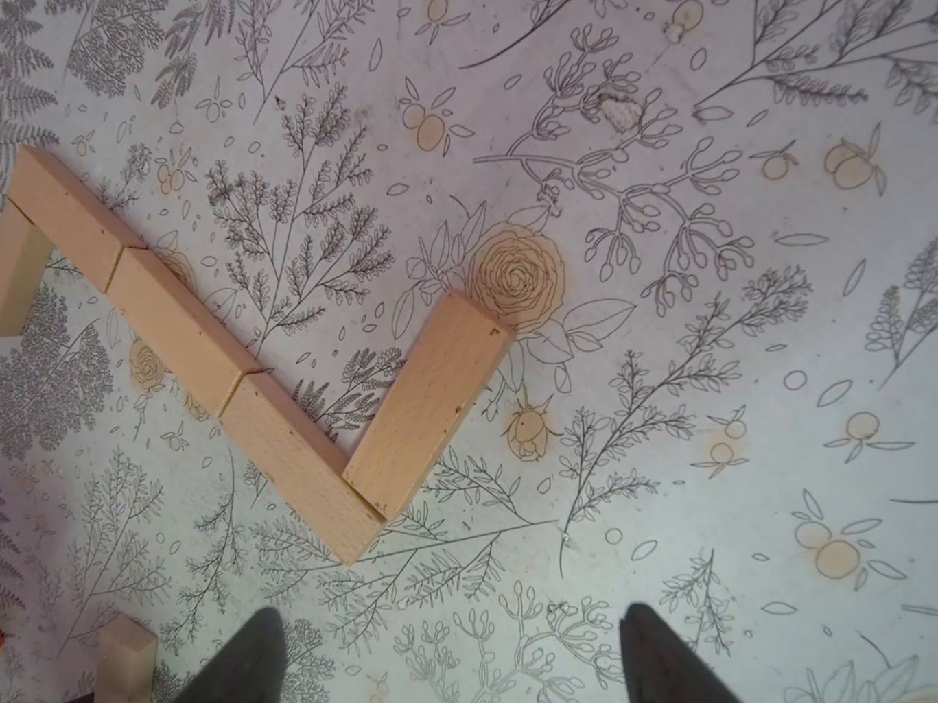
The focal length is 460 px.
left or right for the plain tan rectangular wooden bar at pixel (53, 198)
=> left
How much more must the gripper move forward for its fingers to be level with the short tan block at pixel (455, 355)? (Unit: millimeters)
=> about 98 mm
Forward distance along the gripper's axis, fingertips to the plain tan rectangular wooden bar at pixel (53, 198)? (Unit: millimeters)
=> about 193 mm
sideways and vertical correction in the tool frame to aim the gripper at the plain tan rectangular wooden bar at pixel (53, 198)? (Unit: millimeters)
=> left 212 mm, then up 57 mm
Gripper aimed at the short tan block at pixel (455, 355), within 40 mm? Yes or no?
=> yes
